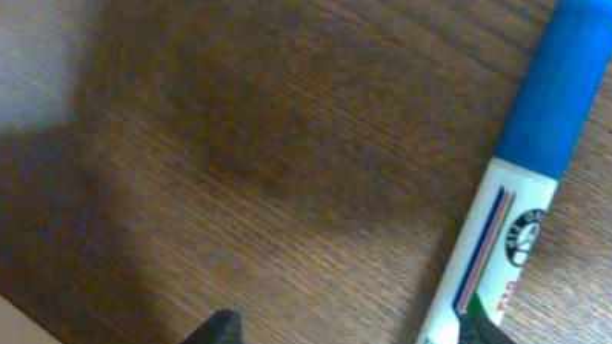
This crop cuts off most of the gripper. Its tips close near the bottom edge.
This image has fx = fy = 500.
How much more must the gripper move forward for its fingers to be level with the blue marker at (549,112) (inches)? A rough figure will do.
1
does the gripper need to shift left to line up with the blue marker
no
